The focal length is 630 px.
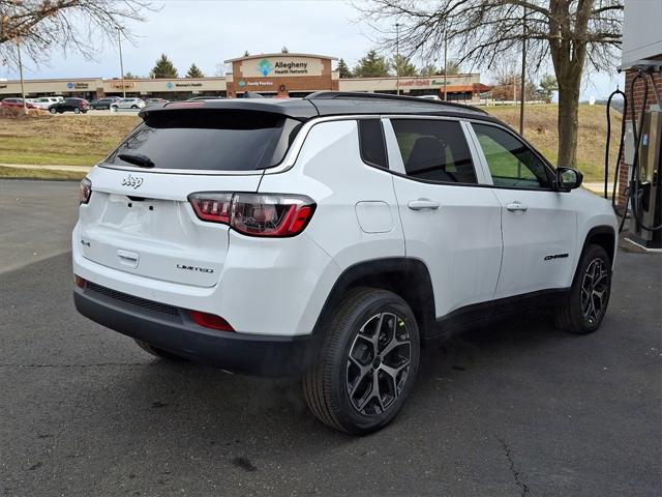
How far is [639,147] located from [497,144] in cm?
631

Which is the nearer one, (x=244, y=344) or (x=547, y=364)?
(x=244, y=344)

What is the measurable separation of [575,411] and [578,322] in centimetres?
152

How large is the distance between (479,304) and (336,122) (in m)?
1.59

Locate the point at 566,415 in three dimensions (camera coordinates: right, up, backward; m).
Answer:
(1.40, -0.99, -3.75)

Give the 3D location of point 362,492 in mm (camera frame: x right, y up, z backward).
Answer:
(145, -1123, -2912)

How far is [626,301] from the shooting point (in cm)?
637

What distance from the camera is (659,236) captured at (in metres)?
9.10

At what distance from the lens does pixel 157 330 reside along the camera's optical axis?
3.12 meters

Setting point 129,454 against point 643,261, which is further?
point 643,261

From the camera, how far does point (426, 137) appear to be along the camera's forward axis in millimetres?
3885

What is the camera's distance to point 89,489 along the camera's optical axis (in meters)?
2.89

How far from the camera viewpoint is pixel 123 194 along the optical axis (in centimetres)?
335

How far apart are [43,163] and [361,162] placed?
80.2ft

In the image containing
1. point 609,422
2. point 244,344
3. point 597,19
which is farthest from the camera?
point 597,19

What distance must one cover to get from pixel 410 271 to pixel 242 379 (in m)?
1.43

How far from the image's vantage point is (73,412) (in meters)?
3.66

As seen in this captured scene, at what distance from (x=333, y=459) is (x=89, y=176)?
2148 millimetres

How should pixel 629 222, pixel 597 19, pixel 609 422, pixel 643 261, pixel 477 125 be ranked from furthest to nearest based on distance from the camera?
pixel 597 19 → pixel 629 222 → pixel 643 261 → pixel 477 125 → pixel 609 422

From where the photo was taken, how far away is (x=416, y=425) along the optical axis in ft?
11.8

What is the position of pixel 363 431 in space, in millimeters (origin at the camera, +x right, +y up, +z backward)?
(175, -983, -3402)

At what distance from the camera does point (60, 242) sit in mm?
8758

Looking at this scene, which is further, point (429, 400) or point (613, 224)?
point (613, 224)
